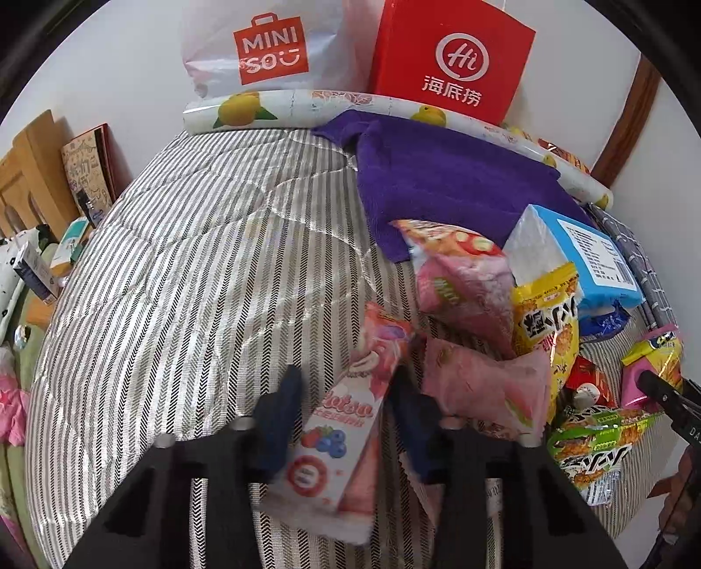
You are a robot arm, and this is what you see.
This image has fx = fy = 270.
Operator: Pixel (x=469, y=513) nearer to the lens than pixel (x=454, y=155)? (yes/no)
Robot: yes
Operator: Guess how far pixel (x=282, y=356) is from the lens. Use centimetres. Just the number.
Robot: 13.4
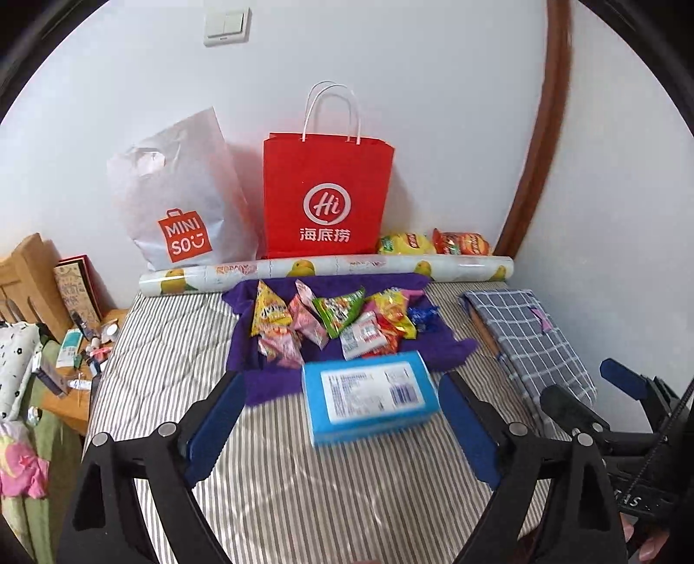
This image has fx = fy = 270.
Operator: Pixel (x=349, y=410) nearer to the lens than pixel (x=382, y=293)? (yes/no)
Robot: yes
Operator: Guess how far pixel (x=383, y=380) is from the lens. Use centimetres. Just the number.
Robot: 30.8
